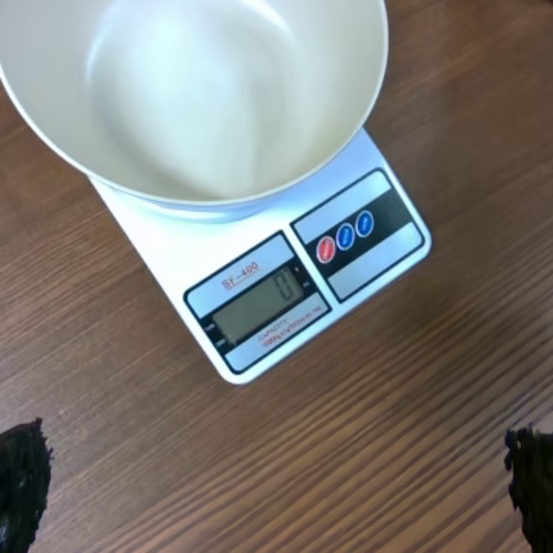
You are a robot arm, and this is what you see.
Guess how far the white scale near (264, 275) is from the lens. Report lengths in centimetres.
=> around 28.3 cm
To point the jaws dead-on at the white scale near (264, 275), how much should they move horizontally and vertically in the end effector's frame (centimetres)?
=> left: 1.5 cm / down: 5.2 cm
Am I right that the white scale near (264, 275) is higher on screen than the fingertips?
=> yes
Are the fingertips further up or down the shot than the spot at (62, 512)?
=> up
